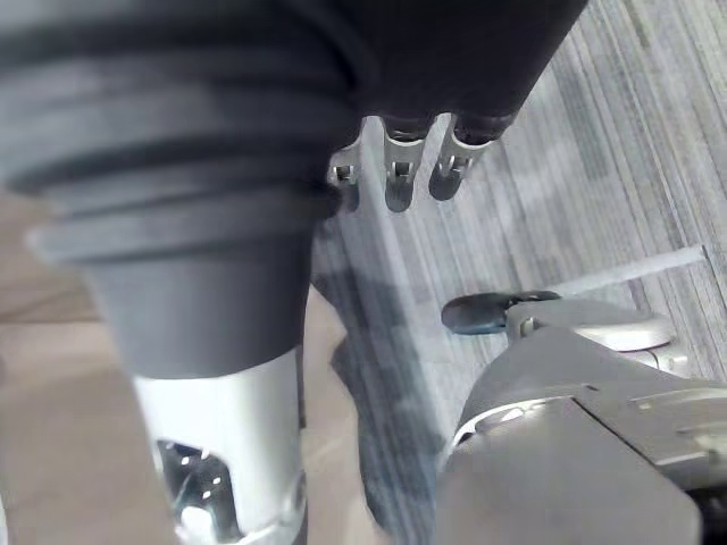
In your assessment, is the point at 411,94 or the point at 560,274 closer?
the point at 411,94

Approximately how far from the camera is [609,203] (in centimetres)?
53.8

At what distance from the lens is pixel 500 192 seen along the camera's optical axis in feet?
1.936

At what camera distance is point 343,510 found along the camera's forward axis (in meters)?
0.371

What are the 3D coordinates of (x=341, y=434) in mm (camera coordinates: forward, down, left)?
(402, 173, 15)

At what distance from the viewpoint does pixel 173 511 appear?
2.01 inches

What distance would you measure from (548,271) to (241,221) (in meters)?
0.615

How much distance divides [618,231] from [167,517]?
65.3 cm

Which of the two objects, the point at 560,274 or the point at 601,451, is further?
the point at 560,274

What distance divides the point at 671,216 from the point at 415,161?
575 mm

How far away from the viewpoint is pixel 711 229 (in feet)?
1.629

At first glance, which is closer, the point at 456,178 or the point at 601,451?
the point at 601,451

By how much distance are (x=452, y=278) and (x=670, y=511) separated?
1.802 ft

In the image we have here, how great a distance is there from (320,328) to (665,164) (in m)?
0.568

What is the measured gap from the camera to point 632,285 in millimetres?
528

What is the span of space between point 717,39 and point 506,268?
0.454m

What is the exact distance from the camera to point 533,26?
0.202 feet

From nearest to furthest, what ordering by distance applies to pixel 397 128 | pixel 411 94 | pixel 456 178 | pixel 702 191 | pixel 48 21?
pixel 48 21 → pixel 411 94 → pixel 397 128 → pixel 456 178 → pixel 702 191

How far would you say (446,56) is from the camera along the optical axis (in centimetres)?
6.4

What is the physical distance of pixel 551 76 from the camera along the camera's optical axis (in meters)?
0.569

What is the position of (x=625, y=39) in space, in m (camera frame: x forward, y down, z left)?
(0.534, -0.387, -0.425)

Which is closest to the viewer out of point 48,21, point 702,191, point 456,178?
point 48,21

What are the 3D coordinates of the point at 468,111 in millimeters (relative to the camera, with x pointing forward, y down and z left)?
(84, -42, -28)
